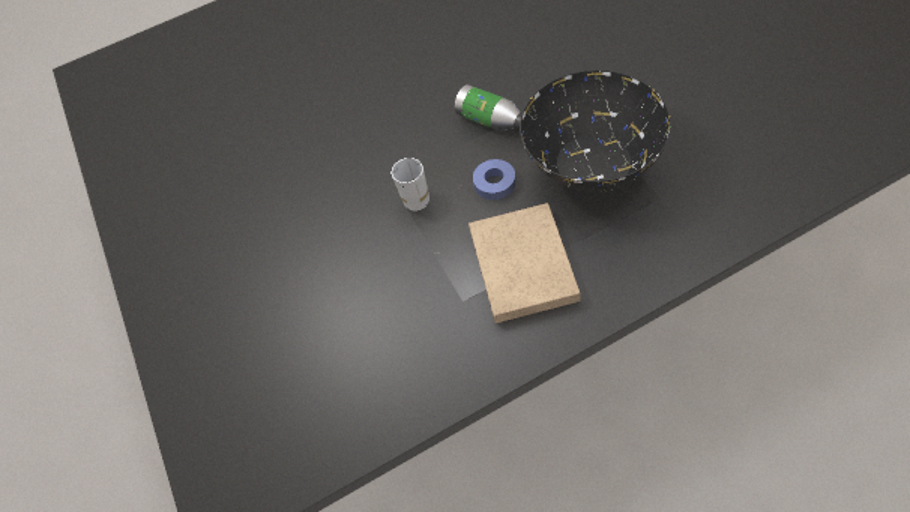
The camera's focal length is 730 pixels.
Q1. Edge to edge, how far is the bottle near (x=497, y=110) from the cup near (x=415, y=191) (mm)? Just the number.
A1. 154

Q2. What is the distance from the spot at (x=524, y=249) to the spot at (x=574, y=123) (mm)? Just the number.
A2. 264

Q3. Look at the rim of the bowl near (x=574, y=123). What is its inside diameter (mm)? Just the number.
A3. 226

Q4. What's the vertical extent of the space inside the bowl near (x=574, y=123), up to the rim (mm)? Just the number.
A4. 94

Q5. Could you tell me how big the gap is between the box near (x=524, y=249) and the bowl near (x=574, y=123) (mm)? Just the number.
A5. 35

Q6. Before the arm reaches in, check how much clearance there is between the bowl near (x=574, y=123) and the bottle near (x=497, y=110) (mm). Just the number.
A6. 36

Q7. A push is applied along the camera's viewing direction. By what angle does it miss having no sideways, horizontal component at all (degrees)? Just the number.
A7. 34

